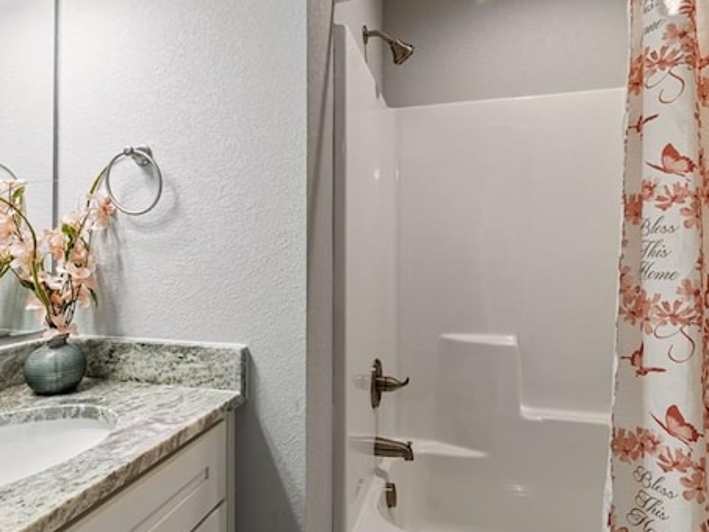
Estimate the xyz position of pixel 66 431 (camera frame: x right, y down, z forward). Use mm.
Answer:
(-577, 330, 944)

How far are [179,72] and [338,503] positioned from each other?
1138 mm

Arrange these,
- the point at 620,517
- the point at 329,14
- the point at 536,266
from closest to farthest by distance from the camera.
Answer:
the point at 620,517 < the point at 329,14 < the point at 536,266

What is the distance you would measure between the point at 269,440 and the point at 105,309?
20.6 inches

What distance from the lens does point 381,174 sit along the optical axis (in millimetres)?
1803

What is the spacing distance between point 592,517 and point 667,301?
135 cm

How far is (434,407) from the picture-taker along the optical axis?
7.00 feet

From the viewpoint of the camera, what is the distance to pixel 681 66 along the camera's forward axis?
3.18 ft

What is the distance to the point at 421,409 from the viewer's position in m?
2.15

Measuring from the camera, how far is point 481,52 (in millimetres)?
2134

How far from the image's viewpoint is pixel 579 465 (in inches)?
76.4

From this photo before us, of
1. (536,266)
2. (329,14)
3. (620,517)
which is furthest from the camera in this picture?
(536,266)

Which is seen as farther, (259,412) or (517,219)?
(517,219)

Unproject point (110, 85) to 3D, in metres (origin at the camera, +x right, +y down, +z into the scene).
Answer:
(-0.61, -0.45, 1.17)

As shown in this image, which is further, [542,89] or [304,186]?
[542,89]

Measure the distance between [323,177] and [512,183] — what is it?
117cm

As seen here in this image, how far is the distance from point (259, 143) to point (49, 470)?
728 millimetres

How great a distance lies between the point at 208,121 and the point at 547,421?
67.0 inches

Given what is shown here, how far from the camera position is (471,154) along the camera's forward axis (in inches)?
82.9

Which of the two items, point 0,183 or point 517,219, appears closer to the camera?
point 0,183

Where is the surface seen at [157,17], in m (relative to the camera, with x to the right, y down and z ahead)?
(-0.47, -0.60, 1.14)

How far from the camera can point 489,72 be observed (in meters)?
2.13

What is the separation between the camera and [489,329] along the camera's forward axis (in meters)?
2.10
